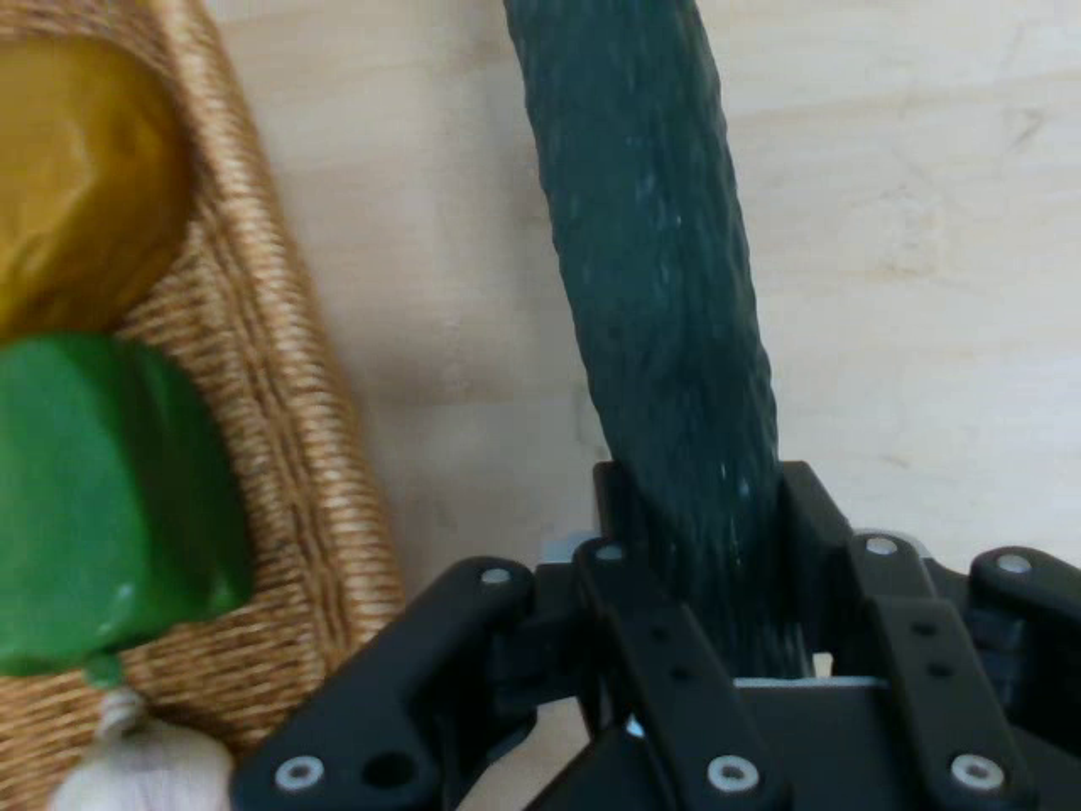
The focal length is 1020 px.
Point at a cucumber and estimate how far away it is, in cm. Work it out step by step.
Pixel: (668, 304)
Opposite edges: (582, 353), (756, 317)
Size in pixels = √((756 − 582)² + (353 − 317)²) = 178 px
Physical size ≈ 3.1 cm
Distance = focal length × physical size / size in pixels = 1020 × 3.1 / 178 = 17.8 cm
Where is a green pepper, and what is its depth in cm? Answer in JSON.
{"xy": [103, 506], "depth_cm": 23.0}
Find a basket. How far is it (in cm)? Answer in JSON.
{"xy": [277, 423], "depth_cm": 27.8}
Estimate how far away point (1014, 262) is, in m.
0.250
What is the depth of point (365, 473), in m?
0.271
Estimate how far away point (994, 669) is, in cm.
14.6
